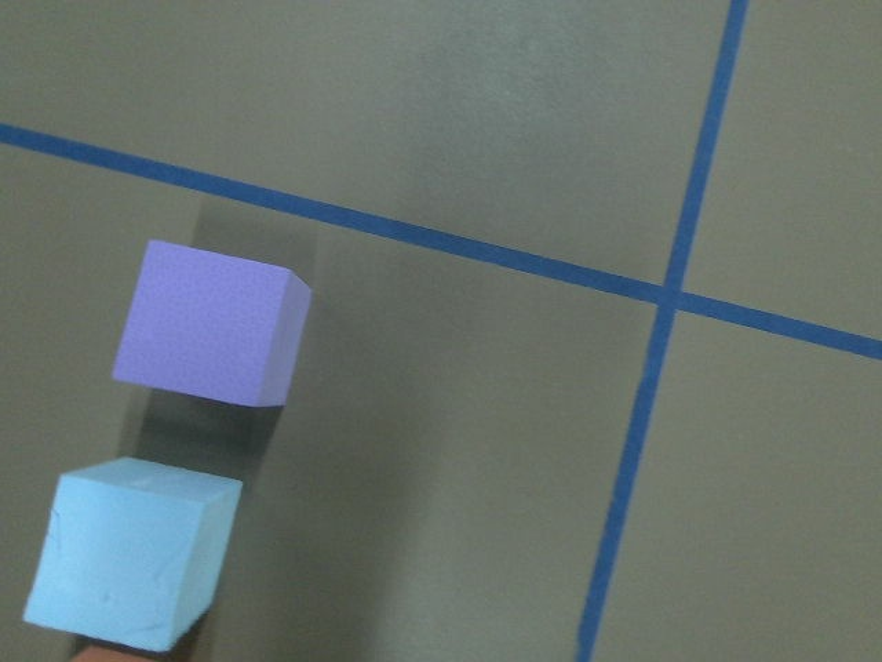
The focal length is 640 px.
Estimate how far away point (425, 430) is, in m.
0.32
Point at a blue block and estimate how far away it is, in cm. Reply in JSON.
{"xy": [132, 550], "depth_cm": 26.0}
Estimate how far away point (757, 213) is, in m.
0.34
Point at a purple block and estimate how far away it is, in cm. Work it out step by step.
Position in the image: (212, 323)
Opposite edges: (129, 308), (297, 345)
Size in the image = √((297 − 129)² + (345 − 308)²) = 172 px
Real size ≈ 7.6 cm
Distance = focal length × real size ÷ size in the image = 640 × 7.6 ÷ 172 = 28.3 cm
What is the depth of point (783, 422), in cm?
33.2
